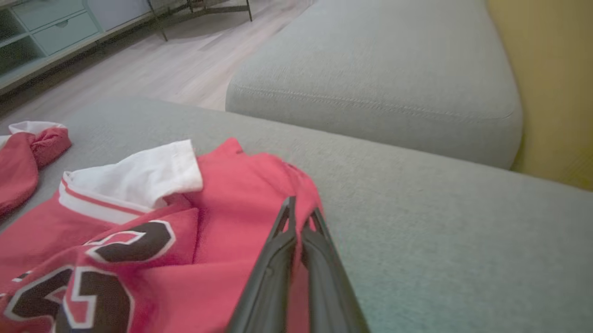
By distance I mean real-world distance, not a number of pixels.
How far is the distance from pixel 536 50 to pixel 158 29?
8.807ft

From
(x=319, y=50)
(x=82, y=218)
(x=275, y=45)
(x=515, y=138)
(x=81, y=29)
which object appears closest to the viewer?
(x=82, y=218)

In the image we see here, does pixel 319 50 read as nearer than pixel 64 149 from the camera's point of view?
No

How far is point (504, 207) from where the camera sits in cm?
18.6

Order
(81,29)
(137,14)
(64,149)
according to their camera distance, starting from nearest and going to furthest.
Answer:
(64,149) → (81,29) → (137,14)

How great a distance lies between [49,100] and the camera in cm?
138.7

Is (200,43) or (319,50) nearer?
(319,50)

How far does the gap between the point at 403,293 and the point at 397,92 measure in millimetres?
325

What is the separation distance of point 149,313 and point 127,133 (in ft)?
0.96

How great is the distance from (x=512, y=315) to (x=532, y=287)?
2.7 cm

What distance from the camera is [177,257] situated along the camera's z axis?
0.14m

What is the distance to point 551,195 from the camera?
7.73 inches

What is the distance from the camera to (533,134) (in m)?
0.34

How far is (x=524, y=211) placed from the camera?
0.18 m

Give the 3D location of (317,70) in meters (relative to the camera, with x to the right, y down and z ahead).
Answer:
(0.039, -0.213, 0.422)

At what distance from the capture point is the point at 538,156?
331 mm

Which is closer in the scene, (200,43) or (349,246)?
(349,246)

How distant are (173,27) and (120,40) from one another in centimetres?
51.1

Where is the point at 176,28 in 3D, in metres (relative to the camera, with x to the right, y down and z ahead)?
(-1.089, -1.420, 2.016)

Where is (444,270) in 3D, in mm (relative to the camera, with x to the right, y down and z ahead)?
(101, 58, 153)

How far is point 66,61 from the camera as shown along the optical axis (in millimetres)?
1776

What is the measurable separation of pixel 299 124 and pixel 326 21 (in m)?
0.33

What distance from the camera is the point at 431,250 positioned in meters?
0.16
